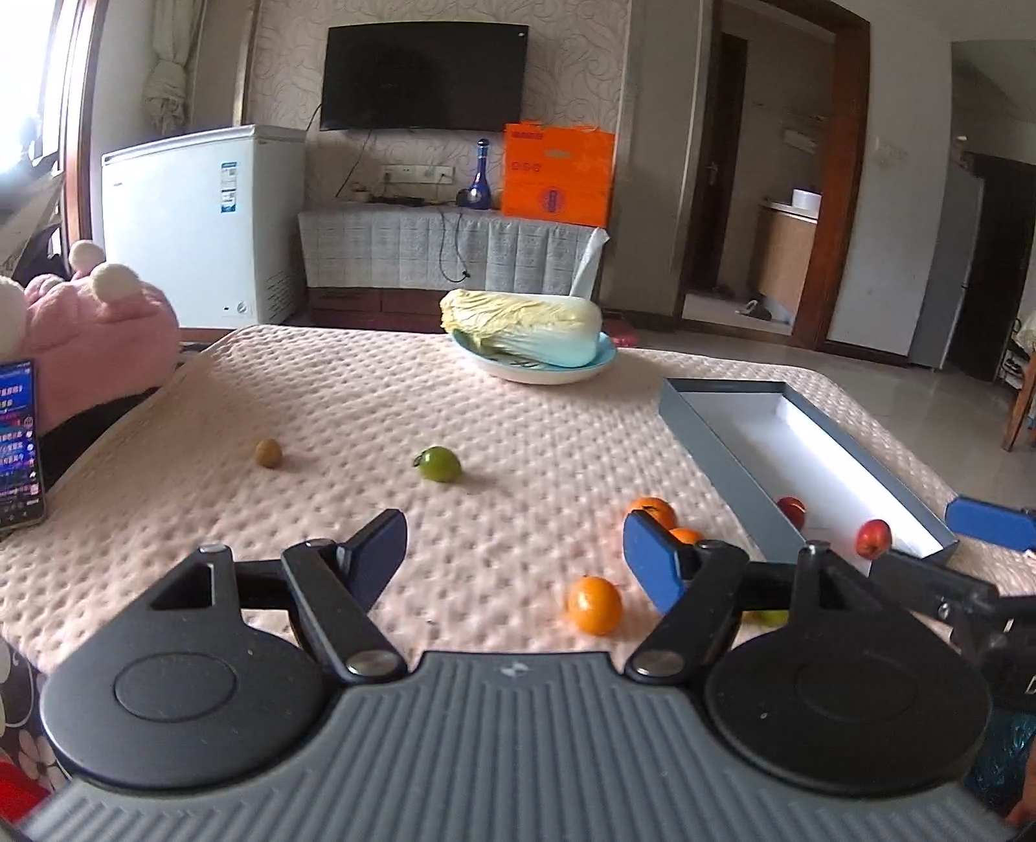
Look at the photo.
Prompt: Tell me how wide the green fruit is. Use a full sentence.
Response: A gripper closing on the green fruit needs an opening of about 3.1cm.

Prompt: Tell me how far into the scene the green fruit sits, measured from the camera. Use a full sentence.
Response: The distance from the camera to the green fruit comes out to 36.5cm.

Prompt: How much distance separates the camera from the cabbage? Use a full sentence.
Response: The distance from the camera to the cabbage comes out to 55.2cm.

